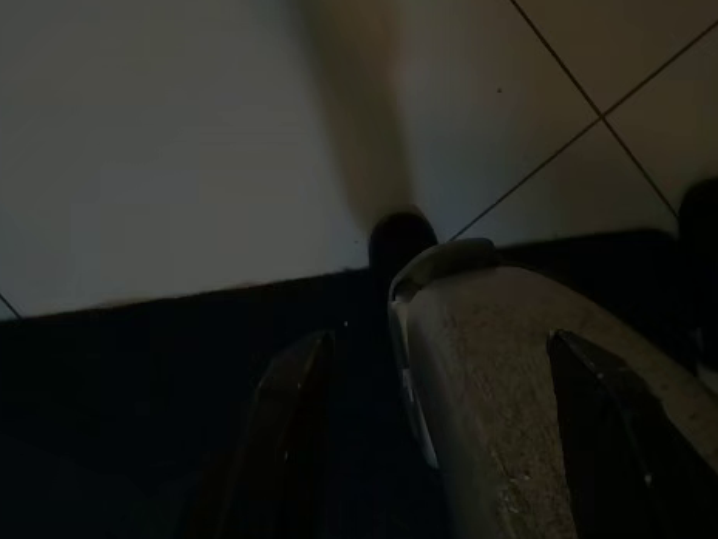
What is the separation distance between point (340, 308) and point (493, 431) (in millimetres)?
450

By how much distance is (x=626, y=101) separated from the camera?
553 millimetres

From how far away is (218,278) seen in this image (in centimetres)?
60.0

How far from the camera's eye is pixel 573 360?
9.7 centimetres

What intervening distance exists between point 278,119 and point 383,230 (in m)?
0.140

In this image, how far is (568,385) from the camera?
10.0 centimetres

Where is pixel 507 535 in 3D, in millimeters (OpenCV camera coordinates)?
(26, 47, 107)

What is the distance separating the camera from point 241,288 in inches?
23.30

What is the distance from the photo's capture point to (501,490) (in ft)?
0.376

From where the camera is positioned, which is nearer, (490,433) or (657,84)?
(490,433)

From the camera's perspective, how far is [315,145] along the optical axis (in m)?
0.575

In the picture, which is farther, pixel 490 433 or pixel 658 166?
pixel 658 166

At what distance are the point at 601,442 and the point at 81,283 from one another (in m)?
0.606

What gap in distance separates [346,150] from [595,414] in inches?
19.94

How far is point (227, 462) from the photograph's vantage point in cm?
7.6

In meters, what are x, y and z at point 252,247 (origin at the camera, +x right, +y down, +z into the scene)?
(-0.100, -0.020, 0.594)

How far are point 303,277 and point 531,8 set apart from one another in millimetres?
318

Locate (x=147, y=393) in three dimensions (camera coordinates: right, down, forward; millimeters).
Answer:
(-201, 118, 601)

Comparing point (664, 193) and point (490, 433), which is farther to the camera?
point (664, 193)

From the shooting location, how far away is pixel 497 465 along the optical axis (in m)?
0.119

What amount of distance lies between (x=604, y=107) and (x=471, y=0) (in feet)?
0.505
